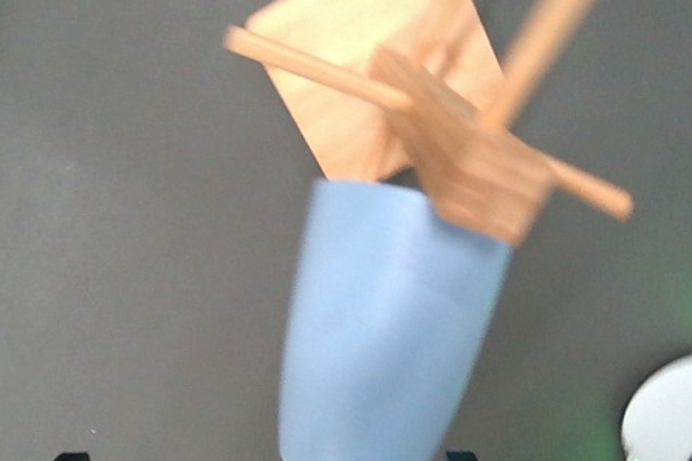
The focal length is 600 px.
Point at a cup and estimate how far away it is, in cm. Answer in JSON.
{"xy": [395, 283], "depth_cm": 19.6}
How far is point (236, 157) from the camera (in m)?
0.512
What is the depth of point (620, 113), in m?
0.483
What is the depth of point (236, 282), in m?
0.560
